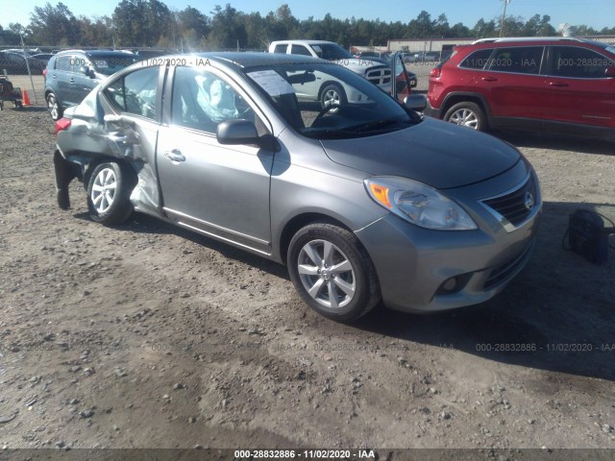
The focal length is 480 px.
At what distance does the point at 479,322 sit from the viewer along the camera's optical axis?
333cm

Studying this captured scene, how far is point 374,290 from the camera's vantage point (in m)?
3.07

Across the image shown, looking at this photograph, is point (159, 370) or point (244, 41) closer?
point (159, 370)

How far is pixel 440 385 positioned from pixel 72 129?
4447mm

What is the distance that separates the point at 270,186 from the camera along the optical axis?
11.1 feet

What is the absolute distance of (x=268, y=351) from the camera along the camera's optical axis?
308cm

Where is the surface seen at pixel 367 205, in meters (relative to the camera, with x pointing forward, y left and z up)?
(2.93, -0.37, 0.15)

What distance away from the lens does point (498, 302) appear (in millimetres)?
3553

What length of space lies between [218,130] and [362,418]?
2.09 m

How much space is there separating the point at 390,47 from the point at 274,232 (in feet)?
226

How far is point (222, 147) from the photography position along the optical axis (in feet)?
12.1

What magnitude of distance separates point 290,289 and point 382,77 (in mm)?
11440

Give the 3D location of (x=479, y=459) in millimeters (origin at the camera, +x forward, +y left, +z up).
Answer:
(2260, -808, -1074)

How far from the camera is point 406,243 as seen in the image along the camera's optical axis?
2824mm

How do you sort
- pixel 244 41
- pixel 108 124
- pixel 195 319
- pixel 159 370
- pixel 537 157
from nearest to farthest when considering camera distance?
pixel 159 370
pixel 195 319
pixel 108 124
pixel 537 157
pixel 244 41

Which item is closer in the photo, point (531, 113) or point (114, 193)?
point (114, 193)

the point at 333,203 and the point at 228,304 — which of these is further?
the point at 228,304

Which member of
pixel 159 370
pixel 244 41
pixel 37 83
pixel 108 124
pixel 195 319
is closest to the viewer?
pixel 159 370

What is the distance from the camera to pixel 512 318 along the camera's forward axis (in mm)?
3352

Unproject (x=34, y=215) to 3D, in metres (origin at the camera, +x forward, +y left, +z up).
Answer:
(5.46, 3.09, 0.17)

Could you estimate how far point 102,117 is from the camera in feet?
15.9

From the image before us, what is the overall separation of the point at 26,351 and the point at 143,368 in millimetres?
825

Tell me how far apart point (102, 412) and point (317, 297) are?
1.50m
